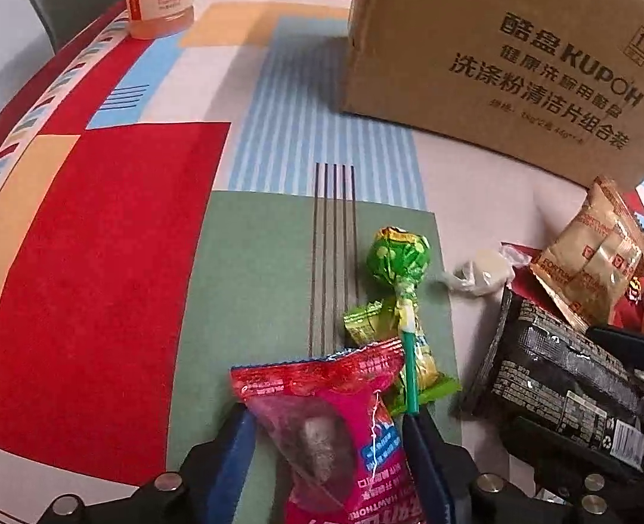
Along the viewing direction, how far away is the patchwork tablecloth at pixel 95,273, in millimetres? 140 mm
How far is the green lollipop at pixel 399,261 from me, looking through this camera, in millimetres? 135 mm
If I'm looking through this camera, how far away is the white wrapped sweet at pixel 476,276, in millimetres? 158 mm
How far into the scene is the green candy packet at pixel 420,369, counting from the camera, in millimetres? 118 mm
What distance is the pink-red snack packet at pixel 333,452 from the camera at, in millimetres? 90 mm
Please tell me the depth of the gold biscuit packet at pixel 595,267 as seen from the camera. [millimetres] 148 mm
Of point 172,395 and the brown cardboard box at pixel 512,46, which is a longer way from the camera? The brown cardboard box at pixel 512,46
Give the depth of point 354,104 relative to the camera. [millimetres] 202 mm
